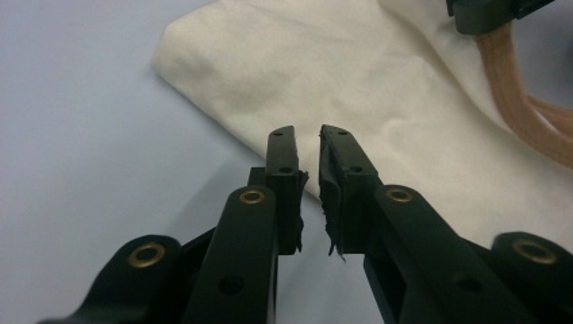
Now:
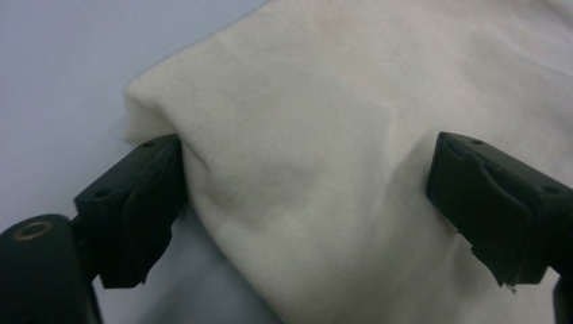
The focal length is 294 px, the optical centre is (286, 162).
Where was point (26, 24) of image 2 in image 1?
out of view
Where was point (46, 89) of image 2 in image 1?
out of view
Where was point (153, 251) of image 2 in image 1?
on the gripper
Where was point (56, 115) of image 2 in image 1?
out of view
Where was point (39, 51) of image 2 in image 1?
out of view
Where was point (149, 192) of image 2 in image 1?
on the gripper
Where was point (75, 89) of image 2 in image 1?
out of view
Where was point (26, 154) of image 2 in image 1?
out of view
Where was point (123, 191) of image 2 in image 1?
on the gripper
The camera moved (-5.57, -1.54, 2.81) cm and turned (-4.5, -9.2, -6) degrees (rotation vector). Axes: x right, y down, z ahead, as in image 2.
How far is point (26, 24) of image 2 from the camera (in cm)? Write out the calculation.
Match in image 1: out of view, so can't triangulate
Depth by eye: about 11.4 cm
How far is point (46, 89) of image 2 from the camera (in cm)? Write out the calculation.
Match in image 1: out of view, so can't triangulate
Depth by eye: about 10.8 cm
